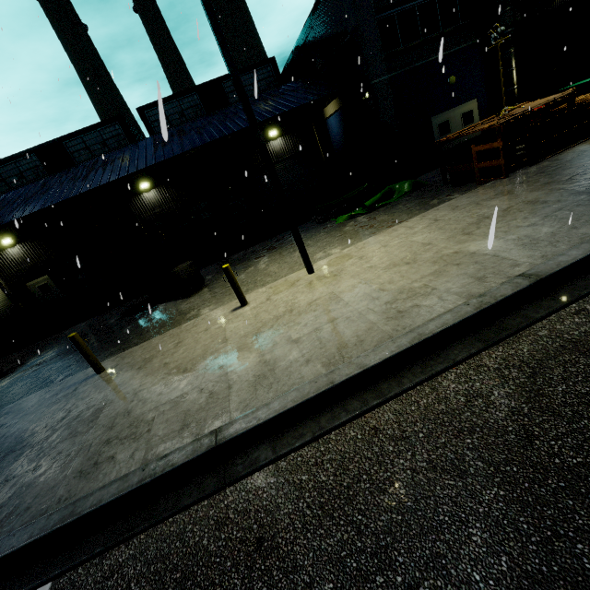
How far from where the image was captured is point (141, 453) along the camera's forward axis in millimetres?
4176

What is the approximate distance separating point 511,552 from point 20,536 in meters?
5.24

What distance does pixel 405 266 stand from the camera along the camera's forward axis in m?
6.36

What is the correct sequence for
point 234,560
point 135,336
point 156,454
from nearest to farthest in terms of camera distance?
point 234,560, point 156,454, point 135,336

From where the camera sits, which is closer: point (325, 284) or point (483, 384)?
point (483, 384)

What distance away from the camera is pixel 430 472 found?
278 cm

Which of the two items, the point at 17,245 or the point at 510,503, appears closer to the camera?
the point at 510,503

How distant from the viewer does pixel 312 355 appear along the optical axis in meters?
4.72

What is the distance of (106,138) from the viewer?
21.2 metres

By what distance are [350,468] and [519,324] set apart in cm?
291

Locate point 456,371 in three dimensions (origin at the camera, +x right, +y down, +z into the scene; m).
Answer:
(2.03, 0.96, 3.70)

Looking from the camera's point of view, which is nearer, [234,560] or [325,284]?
[234,560]

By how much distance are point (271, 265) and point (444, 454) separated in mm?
9135

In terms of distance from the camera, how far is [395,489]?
276cm

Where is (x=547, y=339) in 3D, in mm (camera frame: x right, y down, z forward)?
(3092, 548, 3617)

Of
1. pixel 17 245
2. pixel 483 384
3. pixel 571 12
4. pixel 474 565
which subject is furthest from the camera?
pixel 17 245

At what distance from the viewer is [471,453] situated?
2791 mm

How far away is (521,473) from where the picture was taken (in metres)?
2.50

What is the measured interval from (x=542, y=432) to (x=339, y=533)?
2066mm

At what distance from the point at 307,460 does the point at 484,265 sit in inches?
172

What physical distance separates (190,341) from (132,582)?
4.70 meters

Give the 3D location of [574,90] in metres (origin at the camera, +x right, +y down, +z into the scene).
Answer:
(8.91, -6.51, 9.40)

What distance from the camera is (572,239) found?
4879 millimetres
